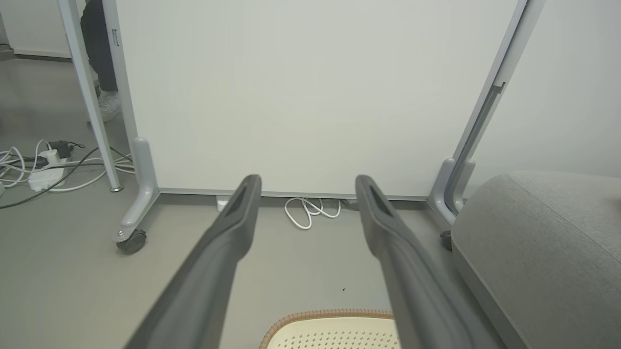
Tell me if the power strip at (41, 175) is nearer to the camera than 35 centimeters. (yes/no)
No
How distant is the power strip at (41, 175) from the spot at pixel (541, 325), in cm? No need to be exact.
142 centimeters
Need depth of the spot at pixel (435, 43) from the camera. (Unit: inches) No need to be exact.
24 inches
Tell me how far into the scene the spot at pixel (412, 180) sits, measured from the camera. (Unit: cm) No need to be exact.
84 centimeters
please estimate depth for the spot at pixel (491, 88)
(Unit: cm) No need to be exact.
70 centimeters
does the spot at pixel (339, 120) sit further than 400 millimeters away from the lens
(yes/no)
Yes
